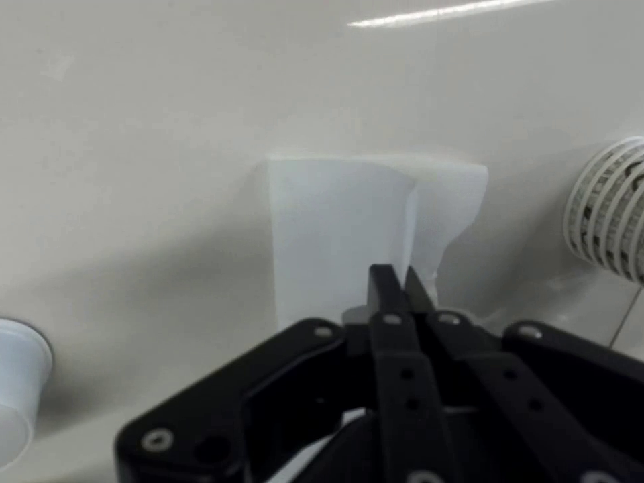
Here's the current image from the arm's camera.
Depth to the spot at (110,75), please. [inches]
about 7.5 in
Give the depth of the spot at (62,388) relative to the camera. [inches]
about 9.1 in
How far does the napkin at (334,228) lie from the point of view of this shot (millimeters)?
about 245 mm
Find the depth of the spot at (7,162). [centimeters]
about 18.6 cm
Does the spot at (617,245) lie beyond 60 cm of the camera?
nope
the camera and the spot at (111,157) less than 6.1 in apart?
nope
